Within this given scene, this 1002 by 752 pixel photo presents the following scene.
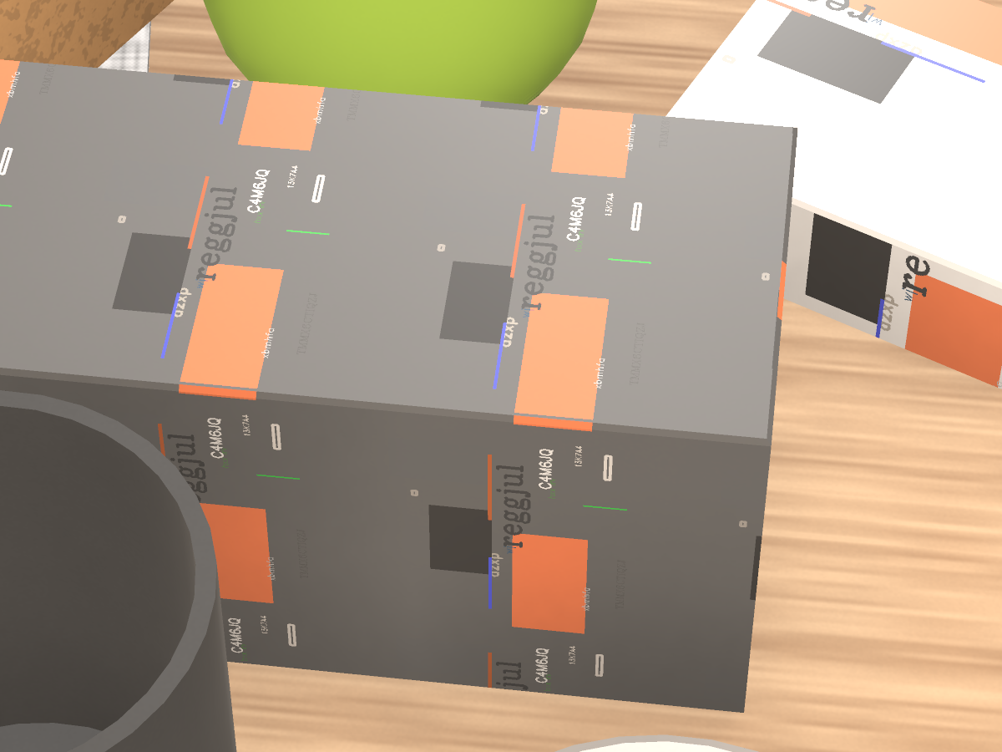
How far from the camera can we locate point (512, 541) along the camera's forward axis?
1.706 feet

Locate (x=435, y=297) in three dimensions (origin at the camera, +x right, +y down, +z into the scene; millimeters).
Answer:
(-10, -12, 514)

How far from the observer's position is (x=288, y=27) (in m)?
0.60

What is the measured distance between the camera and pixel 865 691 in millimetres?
555

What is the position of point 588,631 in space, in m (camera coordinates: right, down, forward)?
(0.015, 0.042, 0.536)

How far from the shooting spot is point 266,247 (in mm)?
521

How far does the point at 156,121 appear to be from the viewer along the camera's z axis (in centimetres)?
54.0

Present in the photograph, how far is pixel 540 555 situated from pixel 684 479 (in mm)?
32

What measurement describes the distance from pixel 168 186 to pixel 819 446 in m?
0.14

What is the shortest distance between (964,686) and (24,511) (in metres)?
0.17

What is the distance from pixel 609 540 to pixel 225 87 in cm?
10.2

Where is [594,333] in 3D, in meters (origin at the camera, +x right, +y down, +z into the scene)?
(0.015, -0.007, 0.509)

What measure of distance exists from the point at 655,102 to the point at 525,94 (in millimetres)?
43

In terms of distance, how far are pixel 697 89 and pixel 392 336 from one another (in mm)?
128

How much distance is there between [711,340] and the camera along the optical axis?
0.51 m

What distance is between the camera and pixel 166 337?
0.51m

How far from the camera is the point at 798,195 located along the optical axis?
0.59 m

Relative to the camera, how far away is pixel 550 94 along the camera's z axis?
2.137ft
